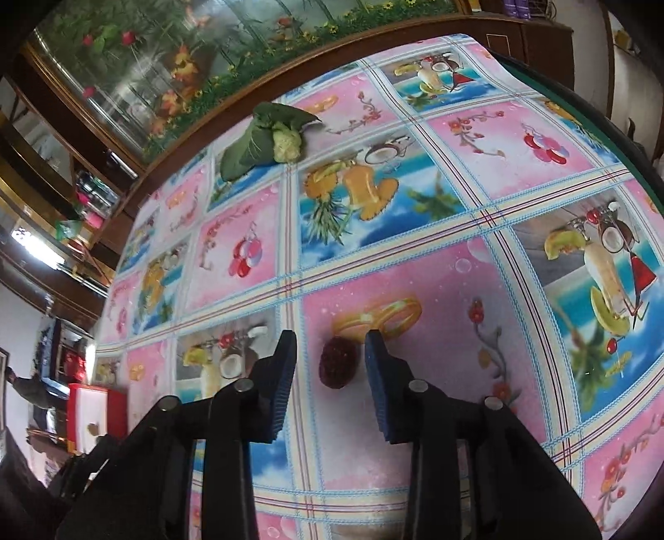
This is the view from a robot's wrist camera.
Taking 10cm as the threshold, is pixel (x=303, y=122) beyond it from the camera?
yep
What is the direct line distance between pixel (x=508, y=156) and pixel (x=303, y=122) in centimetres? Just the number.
22.0
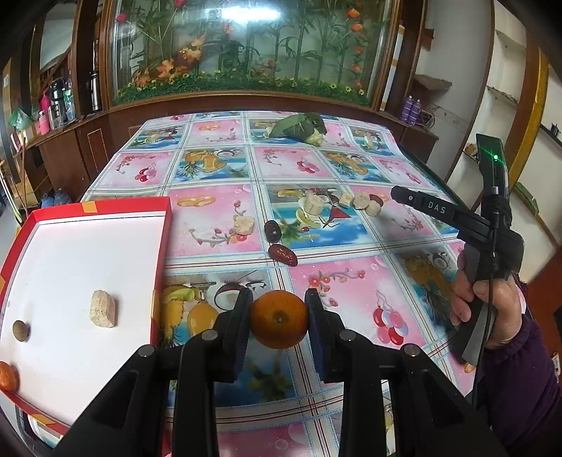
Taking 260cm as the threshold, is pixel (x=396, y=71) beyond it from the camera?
nope
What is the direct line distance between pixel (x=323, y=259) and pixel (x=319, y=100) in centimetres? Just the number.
127.8
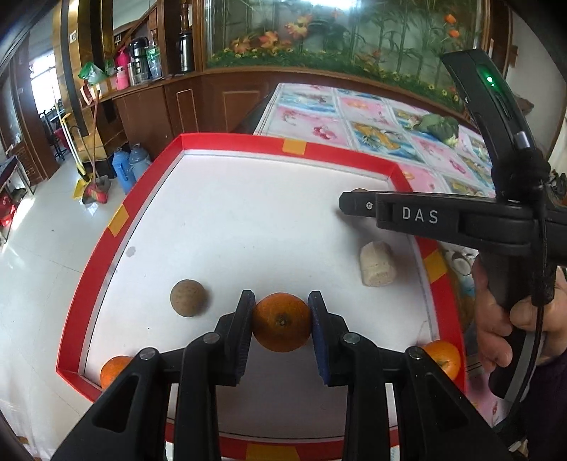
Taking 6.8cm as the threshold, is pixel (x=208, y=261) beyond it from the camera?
yep
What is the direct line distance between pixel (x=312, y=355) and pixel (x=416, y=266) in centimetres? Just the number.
12.1
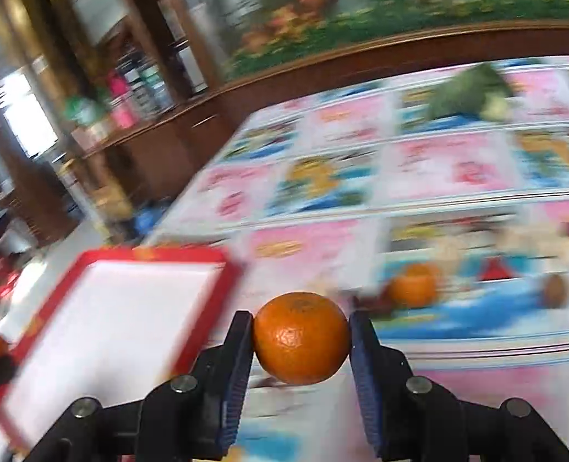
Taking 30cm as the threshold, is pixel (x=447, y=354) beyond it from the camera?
nope
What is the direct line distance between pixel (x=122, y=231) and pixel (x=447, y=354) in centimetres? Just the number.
231.5
